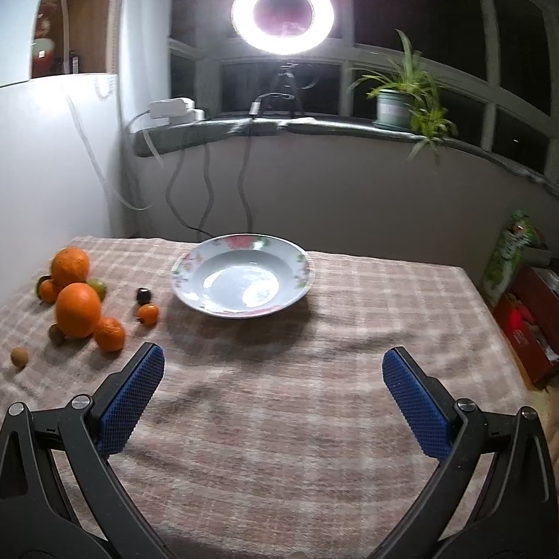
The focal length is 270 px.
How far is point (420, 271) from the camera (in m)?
0.38
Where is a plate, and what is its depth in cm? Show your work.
Position in the image: (232, 276)
Opposite edges: (171, 276), (313, 276)
Span in pixels = 313 − 171 = 142 px
Real span ≈ 17.7 cm
Depth = focal length × real span ÷ span in pixels = 270 × 17.7 ÷ 142 = 33.7 cm
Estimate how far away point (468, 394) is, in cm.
19.5
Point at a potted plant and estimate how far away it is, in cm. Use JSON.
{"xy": [402, 90], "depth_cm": 50.0}
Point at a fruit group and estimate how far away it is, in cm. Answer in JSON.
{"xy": [77, 309], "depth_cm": 24.3}
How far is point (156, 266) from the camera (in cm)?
39.2
